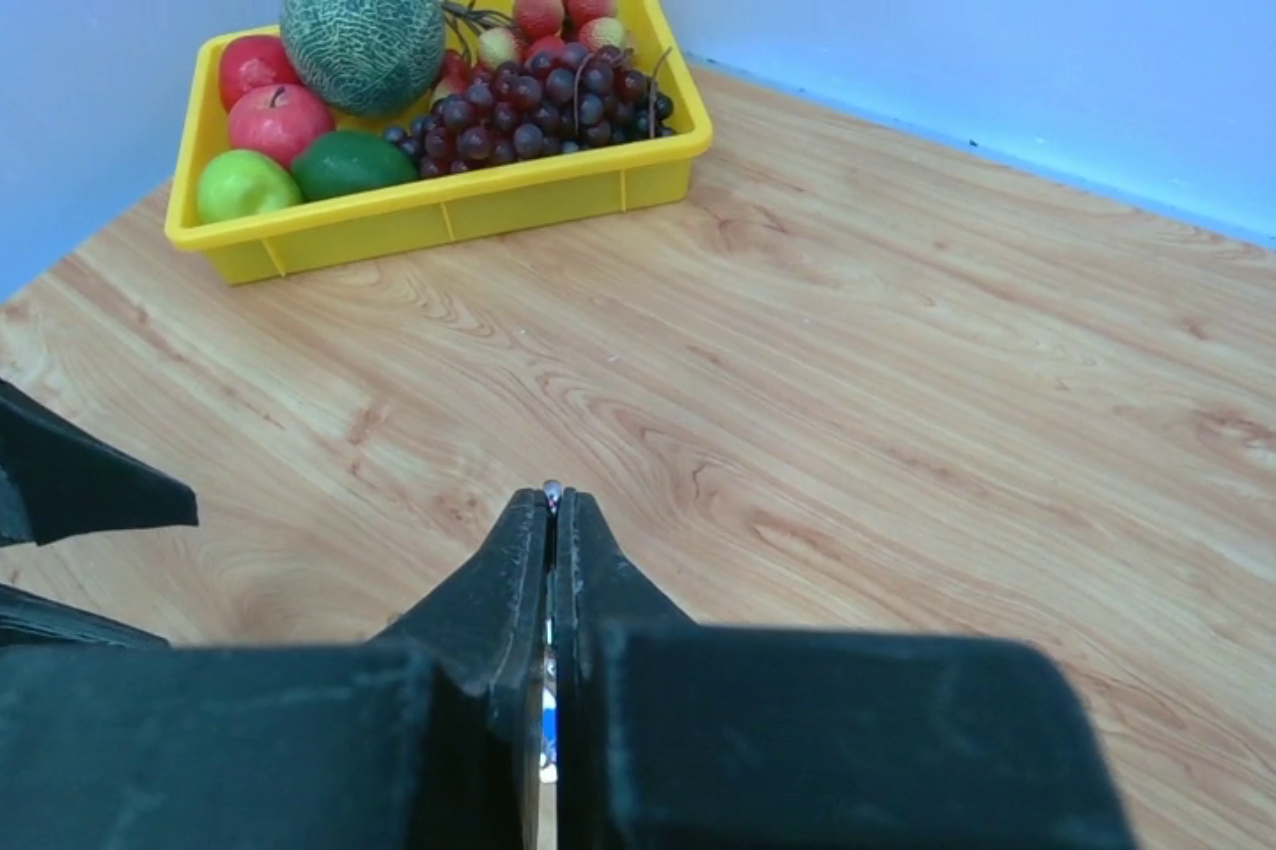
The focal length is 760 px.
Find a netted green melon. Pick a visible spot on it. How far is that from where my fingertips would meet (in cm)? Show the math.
Where the fingertips would meet: pixel (519, 513), depth ≈ 14.9 cm
Netted green melon: pixel (362, 43), depth ≈ 53.0 cm
Ahead = object depth − fingertip depth = 53.0 − 14.9 = 38.1 cm
Right of the fingertips ≈ -12.6 cm
Down from the fingertips ≈ -28.3 cm
Distance = √(ahead² + right² + down²) = √(38.1² + (-12.6)² + (-28.3)²) = 49.1 cm
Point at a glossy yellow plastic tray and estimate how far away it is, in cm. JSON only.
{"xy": [488, 202], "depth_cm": 52.1}
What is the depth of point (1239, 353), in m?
0.439
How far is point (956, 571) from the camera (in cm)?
38.7
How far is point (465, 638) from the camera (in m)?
0.079
